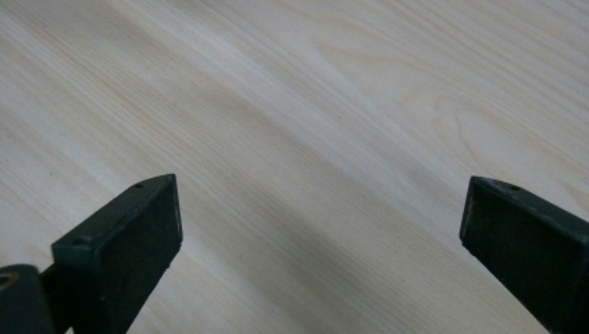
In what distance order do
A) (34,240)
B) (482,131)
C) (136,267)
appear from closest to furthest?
(136,267) → (34,240) → (482,131)

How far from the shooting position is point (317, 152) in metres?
0.161

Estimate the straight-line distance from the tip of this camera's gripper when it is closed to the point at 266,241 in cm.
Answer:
5.3

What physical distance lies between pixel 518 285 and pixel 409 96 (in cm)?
12.3

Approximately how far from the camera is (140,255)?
72 millimetres

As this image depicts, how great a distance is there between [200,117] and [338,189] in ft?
0.272

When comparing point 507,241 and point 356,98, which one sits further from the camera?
point 356,98

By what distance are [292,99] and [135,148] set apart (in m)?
0.087

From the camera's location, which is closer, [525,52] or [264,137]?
[264,137]

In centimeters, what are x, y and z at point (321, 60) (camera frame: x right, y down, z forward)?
(1.6, -6.1, 17.4)

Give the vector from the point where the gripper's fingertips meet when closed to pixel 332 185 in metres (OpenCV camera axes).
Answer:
(0.011, 0.003, 0.045)

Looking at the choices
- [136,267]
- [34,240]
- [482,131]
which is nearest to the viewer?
[136,267]

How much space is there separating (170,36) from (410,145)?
14.9cm

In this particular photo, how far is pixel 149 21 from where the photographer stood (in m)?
0.174

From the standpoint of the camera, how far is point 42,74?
0.163m

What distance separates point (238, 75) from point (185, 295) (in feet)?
0.383

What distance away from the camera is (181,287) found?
143 mm

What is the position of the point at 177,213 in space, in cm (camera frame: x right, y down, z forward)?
(-3.5, 1.4, 9.0)

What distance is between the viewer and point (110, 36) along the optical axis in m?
0.170

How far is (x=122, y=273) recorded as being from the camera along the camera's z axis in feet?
0.216

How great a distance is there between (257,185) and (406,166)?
80 mm

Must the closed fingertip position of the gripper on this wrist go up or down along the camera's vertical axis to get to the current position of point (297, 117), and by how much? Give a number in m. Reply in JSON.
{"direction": "up", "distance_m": 0.033}

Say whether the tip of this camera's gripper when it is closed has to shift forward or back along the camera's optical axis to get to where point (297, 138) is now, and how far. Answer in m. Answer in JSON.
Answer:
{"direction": "forward", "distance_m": 0.050}

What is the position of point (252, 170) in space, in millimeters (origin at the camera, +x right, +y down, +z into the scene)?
(-22, 2, 157)

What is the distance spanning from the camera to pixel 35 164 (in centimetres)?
15.2

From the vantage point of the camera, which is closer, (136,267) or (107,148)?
(136,267)

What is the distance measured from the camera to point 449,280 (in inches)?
5.90
